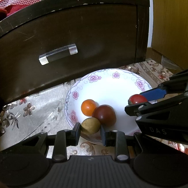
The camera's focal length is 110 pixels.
What's the depth of the white floral plate at (120, 88) in this frame, in mm? Its depth is about 241 millimeters.
how much further back is the orange fruit at (89, 107) compared to the red tomato at (137, 99)
In mm, please. 34 millimeters.
What is the true 3D distance from the white floral plate at (120, 88) to the dark red fruit at (104, 115), in mm? The distance is about 101 millimeters.
Given the point at (55, 107) and the tan round fruit at (90, 125), return the one closer to the camera. The nearer one is the tan round fruit at (90, 125).
Please give distance of the tan round fruit at (90, 125) from the red tomato at (137, 99). In mm, please. Just about 81 millimeters.
